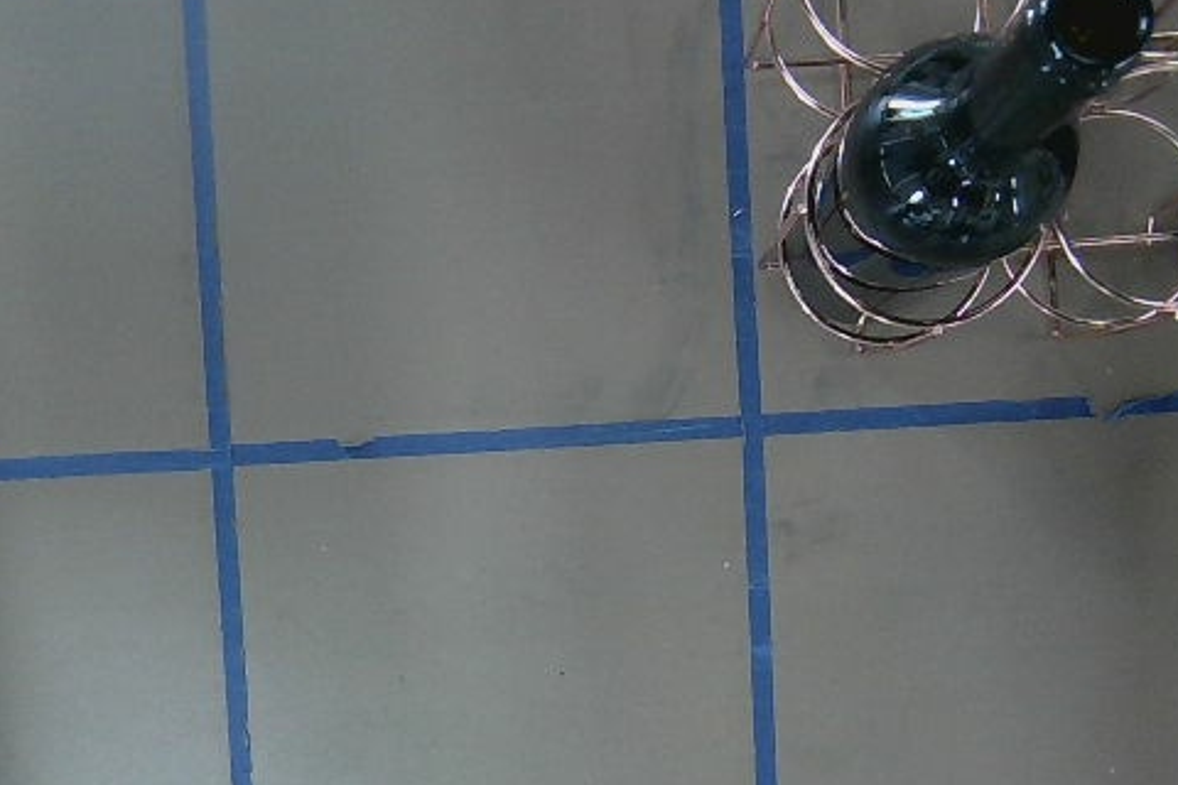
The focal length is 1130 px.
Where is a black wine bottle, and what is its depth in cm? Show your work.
Location: (953, 168)
Edge pixels: (943, 40), (1041, 227)
Size in pixels = sqrt((1041 - 943)^2 + (227 - 40)^2) = 211 px
True size: about 6.5 cm
Distance = focal length * true size / size in pixels = 1130 * 6.5 / 211 = 34.8 cm
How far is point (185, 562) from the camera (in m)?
0.53
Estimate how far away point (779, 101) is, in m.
0.51
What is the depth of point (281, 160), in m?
0.52
